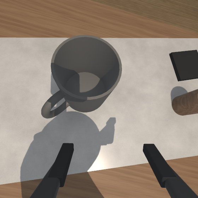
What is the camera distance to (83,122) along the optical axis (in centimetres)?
22.9

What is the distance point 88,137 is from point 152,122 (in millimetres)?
122

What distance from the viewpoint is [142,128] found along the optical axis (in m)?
0.24

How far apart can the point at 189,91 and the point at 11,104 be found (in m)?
0.34

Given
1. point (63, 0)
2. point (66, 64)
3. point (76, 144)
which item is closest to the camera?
point (66, 64)

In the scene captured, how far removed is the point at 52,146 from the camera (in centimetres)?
21.3

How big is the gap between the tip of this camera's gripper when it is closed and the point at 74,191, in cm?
13.6

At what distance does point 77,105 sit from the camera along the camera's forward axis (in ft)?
0.57

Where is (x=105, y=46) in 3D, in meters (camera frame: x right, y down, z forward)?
(0.008, -0.064, 0.161)

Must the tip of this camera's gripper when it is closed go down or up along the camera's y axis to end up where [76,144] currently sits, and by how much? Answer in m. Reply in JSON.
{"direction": "down", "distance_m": 0.031}

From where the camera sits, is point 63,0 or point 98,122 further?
point 63,0

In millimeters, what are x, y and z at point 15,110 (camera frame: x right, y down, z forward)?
(-140, 20, 219)

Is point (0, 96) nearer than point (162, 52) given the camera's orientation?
Yes

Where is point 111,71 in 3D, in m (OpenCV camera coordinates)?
(0.018, -0.039, 0.184)

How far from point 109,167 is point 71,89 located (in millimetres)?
149

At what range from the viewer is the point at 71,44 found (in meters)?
0.16

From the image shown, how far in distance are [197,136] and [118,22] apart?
285mm

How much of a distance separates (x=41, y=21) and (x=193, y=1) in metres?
1.69

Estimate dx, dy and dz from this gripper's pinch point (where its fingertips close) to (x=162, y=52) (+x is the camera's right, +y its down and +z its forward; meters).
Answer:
(0.130, -0.146, 0.162)

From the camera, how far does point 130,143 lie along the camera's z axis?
23.1cm

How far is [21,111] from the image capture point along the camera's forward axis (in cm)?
22.0

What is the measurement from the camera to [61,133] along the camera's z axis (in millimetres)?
220

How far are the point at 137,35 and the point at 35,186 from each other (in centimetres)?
33.9

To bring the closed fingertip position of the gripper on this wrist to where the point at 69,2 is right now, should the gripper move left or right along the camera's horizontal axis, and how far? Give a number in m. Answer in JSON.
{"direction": "left", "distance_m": 0.073}

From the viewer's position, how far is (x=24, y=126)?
215 millimetres

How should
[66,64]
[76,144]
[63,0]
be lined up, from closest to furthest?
1. [66,64]
2. [76,144]
3. [63,0]
